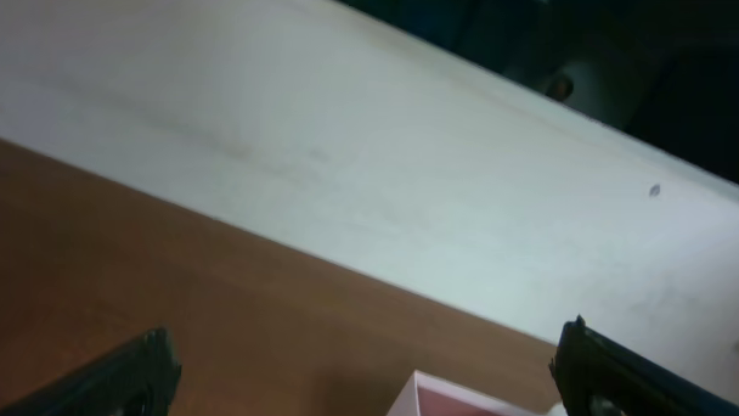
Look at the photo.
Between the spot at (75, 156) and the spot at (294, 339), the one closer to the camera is the spot at (294, 339).
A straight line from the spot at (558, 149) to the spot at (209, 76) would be 22 inches long.
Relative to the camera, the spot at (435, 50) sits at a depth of 22 inches.
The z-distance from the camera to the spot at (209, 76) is 23 inches.
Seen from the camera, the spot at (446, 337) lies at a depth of 25 inches.
